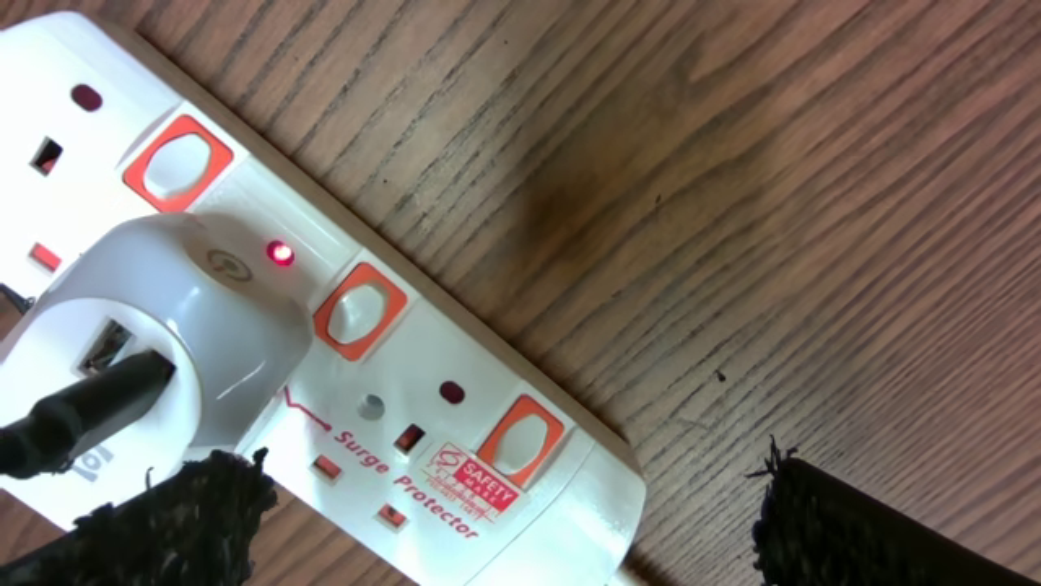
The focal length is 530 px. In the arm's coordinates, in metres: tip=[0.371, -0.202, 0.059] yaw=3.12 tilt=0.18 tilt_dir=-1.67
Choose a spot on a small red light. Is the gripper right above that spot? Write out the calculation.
Small red light: pixel (280, 251)
Spot straight below the gripper: (513, 377)
Offset right in the picture ≈ -0.058 m
Offset up in the picture ≈ 0.035 m
Picture right, in the arm's axes = (cos(yaw), sin(yaw)) = (cos(3.12), sin(3.12)) = (-1.000, 0.022)
Picture up, in the arm's axes = (-sin(yaw), cos(yaw)) = (-0.022, -1.000)
Move = offset right × picture right + offset up × picture up = -0.058 × (-1.000, 0.022) + 0.035 × (-0.022, -1.000) = (0.057, -0.036) m
Goal = tip + move = (0.371, -0.202) + (0.057, -0.036) = (0.428, -0.238) m
Distance to move = √(0.057² + (-0.036)²) = 0.067 m
Lined up (within 0.02 m)? 0.067 ≥ 0.02, so no
